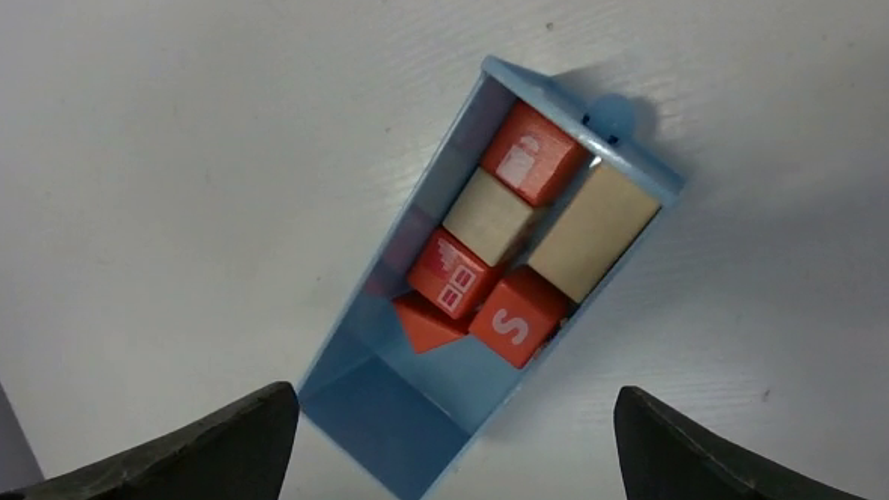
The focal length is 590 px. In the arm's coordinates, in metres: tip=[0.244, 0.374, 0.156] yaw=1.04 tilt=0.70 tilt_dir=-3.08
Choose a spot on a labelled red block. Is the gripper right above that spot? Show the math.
Labelled red block: pixel (525, 307)
Going straight down, the gripper lands at: (583, 296)
Offset right in the picture ≈ -0.021 m
Offset up in the picture ≈ -0.004 m
Picture right, in the arm's axes = (cos(yaw), sin(yaw)) = (cos(1.04), sin(1.04)) = (0.506, 0.862)
Picture up, in the arm's axes = (-sin(yaw), cos(yaw)) = (-0.862, 0.506)
Move = offset right × picture right + offset up × picture up = -0.021 × (0.506, 0.862) + (-0.004) × (-0.862, 0.506) = (-0.007, -0.020) m
Target = tip + move = (0.244, 0.374) + (-0.007, -0.020) = (0.237, 0.354) m
Length of the move = √((-0.007)² + (-0.020)²) = 0.021 m
Lined up (within 0.02 m)? 0.021 ≥ 0.02, so no
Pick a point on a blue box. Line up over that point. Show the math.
Blue box: pixel (404, 411)
Going straight down, the gripper lands at: (583, 296)
Offset right in the picture ≈ -0.084 m
Offset up in the picture ≈ -0.066 m
Picture right, in the arm's axes = (cos(yaw), sin(yaw)) = (cos(1.04), sin(1.04)) = (0.506, 0.862)
Picture up, in the arm's axes = (-sin(yaw), cos(yaw)) = (-0.862, 0.506)
Move = offset right × picture right + offset up × picture up = -0.084 × (0.506, 0.862) + (-0.066) × (-0.862, 0.506) = (0.014, -0.106) m
Target = tip + move = (0.244, 0.374) + (0.014, -0.106) = (0.258, 0.268) m
Length of the move = √(0.014² + (-0.106)²) = 0.107 m
Lined up before the move (within 0.02 m)? 0.107 ≥ 0.02, so no
